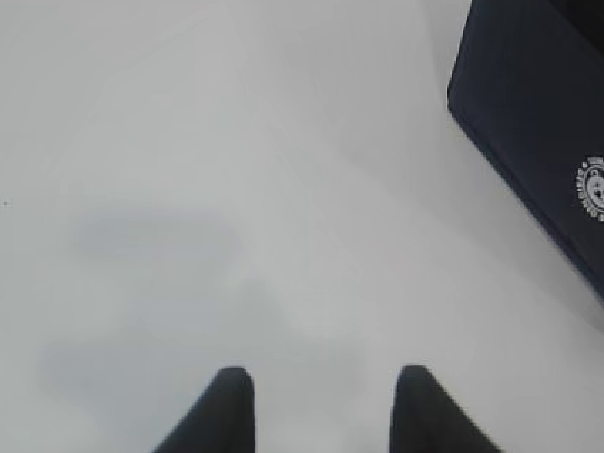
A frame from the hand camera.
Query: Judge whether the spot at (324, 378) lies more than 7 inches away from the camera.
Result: Yes.
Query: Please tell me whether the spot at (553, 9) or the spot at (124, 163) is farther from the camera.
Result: The spot at (124, 163).
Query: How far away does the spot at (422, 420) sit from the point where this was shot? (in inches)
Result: ~3.8 inches.
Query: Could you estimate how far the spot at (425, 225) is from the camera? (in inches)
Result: ~15.7 inches.
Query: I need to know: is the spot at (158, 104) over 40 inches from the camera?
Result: No.
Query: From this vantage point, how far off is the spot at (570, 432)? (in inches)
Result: ~12.7 inches.
